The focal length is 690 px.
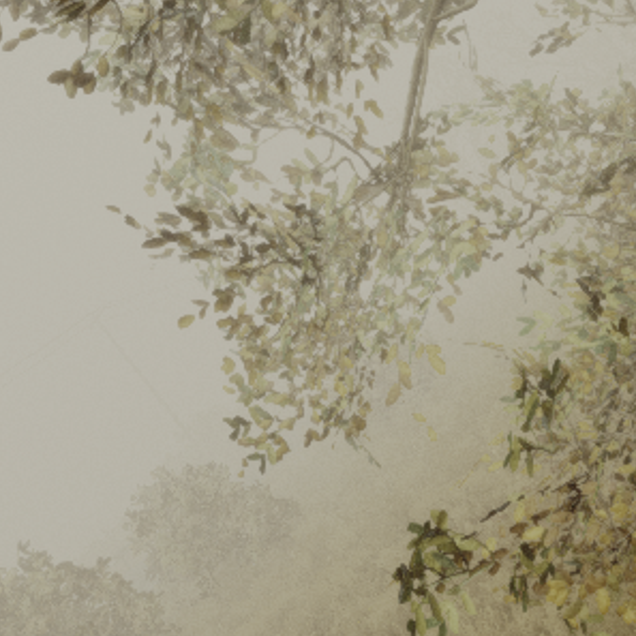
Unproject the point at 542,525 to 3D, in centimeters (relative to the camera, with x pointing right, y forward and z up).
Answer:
(114, 342, -103)

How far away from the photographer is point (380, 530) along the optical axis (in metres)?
10.8

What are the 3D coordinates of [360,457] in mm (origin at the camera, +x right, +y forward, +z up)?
(1117, 16500, -3220)

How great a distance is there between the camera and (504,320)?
19.6 m

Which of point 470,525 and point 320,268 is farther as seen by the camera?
point 470,525

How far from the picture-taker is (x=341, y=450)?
19.5m

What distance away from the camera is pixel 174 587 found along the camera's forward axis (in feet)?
62.2

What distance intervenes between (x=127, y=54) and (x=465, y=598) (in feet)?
9.56

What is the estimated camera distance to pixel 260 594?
43.2 feet

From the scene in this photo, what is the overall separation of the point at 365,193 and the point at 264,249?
136 centimetres

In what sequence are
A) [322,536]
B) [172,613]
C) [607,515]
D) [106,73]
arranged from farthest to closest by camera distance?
[172,613] → [322,536] → [607,515] → [106,73]

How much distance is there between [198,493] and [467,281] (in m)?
24.0

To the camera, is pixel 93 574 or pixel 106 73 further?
pixel 93 574

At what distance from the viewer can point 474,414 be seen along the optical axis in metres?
13.0

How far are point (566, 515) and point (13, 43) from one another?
314 centimetres

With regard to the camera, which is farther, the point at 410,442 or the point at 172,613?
the point at 172,613

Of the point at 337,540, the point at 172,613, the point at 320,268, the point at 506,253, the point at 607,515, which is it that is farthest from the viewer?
the point at 506,253

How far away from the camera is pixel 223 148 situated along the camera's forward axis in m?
4.92

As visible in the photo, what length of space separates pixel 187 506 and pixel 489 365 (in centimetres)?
718

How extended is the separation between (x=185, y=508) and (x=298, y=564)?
11.3 ft
